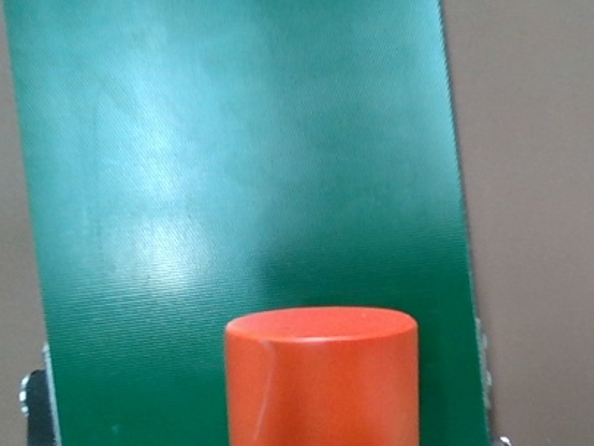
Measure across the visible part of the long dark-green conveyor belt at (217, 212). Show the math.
Actual size ≈ 14.7 cm
Edges: (36, 235), (459, 183)
Size in the image = √((459 - 36)² + (235 - 183)²) = 426 px
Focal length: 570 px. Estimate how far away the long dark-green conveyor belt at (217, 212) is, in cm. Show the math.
Depth = focal length × actual size / size in the image = 570 × 14.7 / 426 = 19.7 cm
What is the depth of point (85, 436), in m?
0.194
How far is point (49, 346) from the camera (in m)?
0.193
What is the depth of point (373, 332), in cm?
12.1
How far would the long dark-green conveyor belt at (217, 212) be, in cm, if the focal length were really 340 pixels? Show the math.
Depth = focal length × actual size / size in the image = 340 × 14.7 / 426 = 11.7 cm
